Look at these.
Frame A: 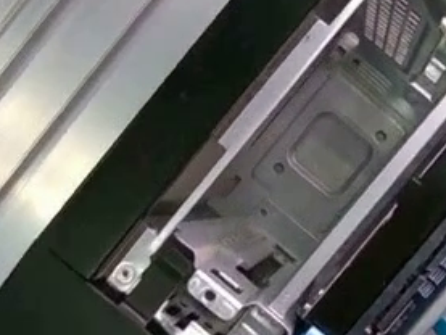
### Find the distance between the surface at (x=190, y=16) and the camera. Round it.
14in

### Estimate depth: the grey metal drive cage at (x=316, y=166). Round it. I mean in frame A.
13in

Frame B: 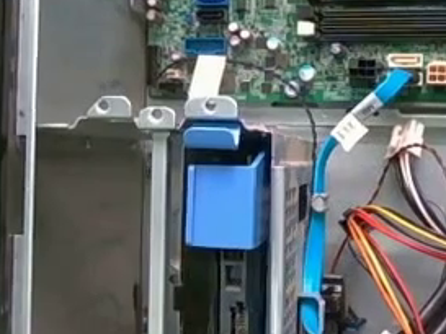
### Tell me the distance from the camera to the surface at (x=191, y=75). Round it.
14in

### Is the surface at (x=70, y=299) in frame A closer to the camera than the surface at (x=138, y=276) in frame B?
Yes

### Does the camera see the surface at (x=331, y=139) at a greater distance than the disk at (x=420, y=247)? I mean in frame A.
Yes

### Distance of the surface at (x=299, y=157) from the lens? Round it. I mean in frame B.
10in

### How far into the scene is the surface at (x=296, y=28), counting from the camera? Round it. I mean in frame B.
13in

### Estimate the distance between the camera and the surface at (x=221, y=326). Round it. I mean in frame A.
7in

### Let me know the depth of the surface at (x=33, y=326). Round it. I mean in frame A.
7in

